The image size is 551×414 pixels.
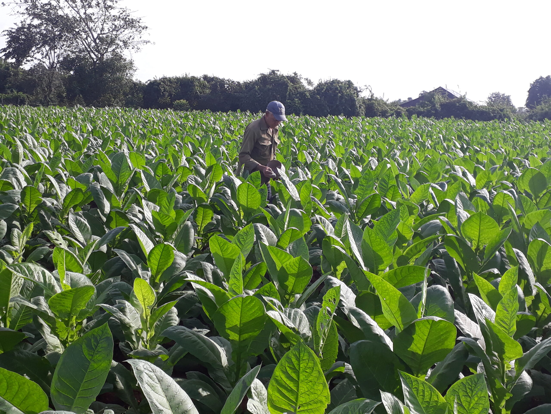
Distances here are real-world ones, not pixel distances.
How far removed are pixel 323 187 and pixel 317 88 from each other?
97.3 feet

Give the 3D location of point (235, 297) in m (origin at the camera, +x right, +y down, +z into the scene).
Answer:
(-0.11, 0.24, 1.03)

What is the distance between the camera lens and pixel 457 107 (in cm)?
3166

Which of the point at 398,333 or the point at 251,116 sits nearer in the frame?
the point at 398,333

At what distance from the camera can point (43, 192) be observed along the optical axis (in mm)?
3000

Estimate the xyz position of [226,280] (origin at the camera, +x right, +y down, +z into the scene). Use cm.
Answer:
(-20, 29, 157)

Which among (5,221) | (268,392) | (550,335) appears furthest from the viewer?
(5,221)

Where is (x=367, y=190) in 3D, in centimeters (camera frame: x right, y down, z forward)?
(63, -12, 268)

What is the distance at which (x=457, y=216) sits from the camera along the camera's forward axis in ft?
6.13

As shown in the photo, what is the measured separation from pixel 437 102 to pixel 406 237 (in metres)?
35.1

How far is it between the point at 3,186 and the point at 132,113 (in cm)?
1611

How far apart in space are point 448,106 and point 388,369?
35340mm

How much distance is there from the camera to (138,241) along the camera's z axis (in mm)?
2084

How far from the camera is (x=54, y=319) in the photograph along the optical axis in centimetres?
130

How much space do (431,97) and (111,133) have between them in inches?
1344

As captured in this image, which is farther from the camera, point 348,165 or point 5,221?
point 348,165

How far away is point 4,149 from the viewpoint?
3754 mm

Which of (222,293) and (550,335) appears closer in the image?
(222,293)

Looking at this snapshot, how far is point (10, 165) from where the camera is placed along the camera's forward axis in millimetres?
3275

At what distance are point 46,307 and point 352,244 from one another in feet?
3.61

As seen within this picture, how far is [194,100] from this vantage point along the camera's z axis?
35750 mm

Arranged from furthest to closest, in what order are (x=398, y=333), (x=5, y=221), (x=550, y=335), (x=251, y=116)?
(x=251, y=116) → (x=5, y=221) → (x=550, y=335) → (x=398, y=333)

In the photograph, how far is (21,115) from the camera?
1259 centimetres
